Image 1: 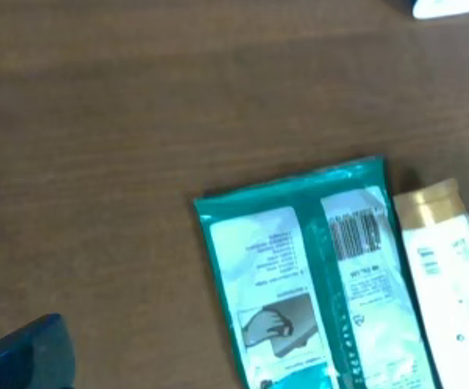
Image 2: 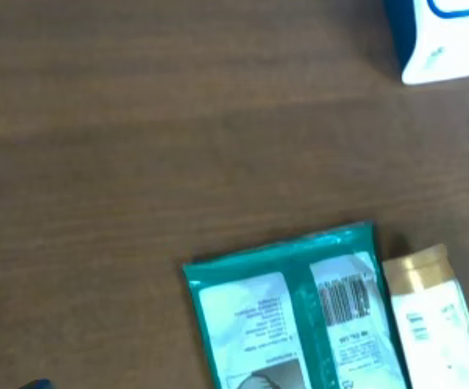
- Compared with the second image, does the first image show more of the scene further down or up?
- Down.
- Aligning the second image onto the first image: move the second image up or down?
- Up.
